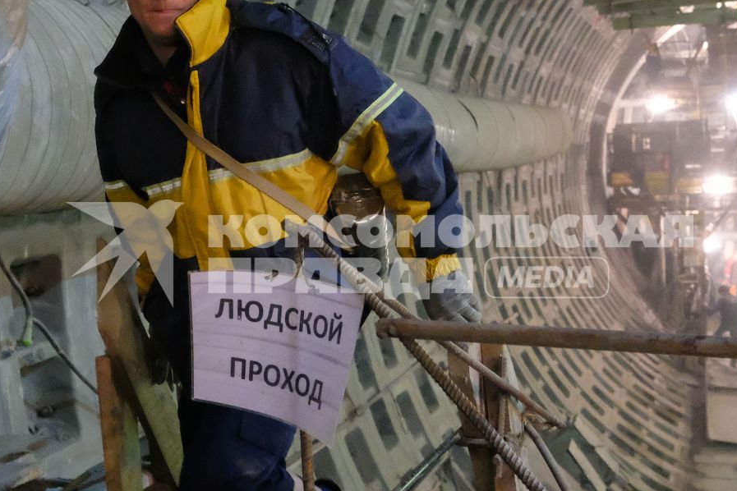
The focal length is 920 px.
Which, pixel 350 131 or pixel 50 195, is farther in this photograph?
pixel 50 195

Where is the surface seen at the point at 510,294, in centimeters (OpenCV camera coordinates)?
(200, 69, 1288)

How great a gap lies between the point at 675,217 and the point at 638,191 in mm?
2129

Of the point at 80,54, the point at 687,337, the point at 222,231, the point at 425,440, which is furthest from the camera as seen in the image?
the point at 425,440

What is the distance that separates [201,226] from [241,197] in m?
0.15

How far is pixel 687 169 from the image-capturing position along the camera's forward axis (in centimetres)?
1926

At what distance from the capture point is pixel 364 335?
764cm

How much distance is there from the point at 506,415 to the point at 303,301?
0.67 meters

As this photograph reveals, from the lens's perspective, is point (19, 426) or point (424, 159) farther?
point (19, 426)

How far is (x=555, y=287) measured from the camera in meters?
15.2

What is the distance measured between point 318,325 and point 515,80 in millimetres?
11475

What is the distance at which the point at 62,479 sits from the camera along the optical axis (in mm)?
3777

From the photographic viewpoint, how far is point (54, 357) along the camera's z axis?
4832 mm

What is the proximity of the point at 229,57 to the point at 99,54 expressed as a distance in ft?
3.94

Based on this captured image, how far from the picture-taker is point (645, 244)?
20.0 m

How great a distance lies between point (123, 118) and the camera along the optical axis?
2.84 metres

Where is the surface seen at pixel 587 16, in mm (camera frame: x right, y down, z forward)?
(3640, -3805, 15271)

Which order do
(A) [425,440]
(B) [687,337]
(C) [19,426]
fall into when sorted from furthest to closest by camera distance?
(A) [425,440] > (C) [19,426] > (B) [687,337]

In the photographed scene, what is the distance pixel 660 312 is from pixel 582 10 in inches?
290

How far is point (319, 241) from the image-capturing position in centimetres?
207

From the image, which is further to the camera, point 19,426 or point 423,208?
point 19,426

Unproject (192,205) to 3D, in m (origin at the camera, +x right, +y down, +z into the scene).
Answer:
(-0.50, -0.11, 2.60)

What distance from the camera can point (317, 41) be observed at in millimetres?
2655
